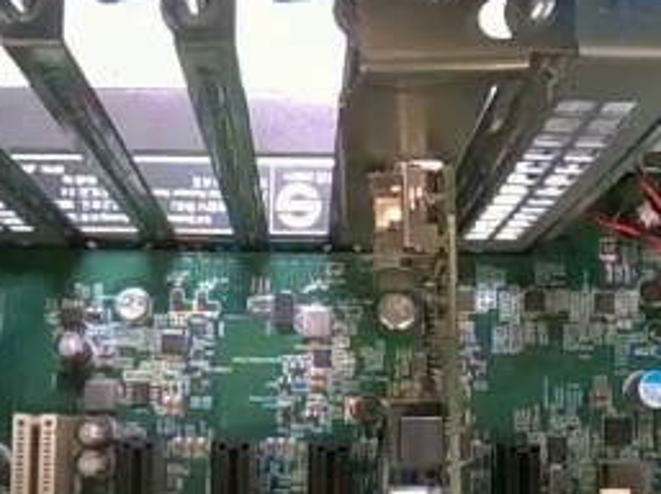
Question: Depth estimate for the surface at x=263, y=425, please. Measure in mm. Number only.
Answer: 222

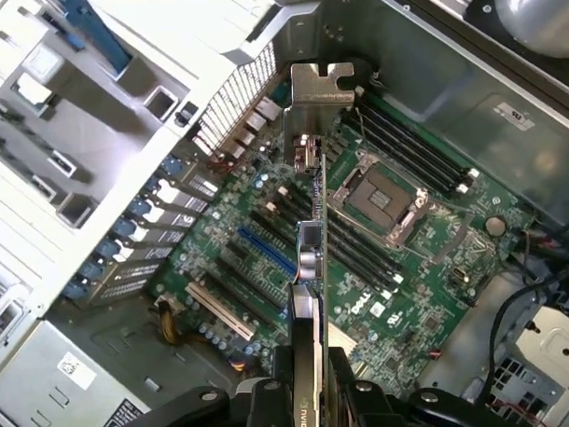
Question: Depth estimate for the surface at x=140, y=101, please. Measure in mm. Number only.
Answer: 439

